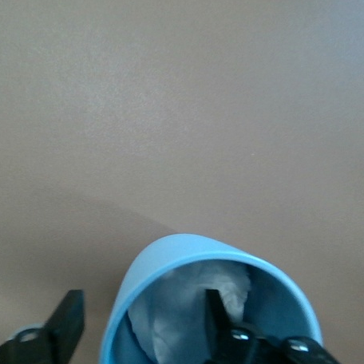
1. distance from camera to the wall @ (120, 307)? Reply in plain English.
The wall @ (120, 307) lies at roughly 11.9 centimetres from the camera.
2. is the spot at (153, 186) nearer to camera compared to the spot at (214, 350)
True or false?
false
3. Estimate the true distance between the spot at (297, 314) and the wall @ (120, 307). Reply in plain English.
The segment joining the spot at (297, 314) and the wall @ (120, 307) has a length of 9.6 centimetres.
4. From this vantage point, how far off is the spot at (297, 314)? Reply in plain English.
The estimated depth of the spot at (297, 314) from the camera is 16.2 centimetres.
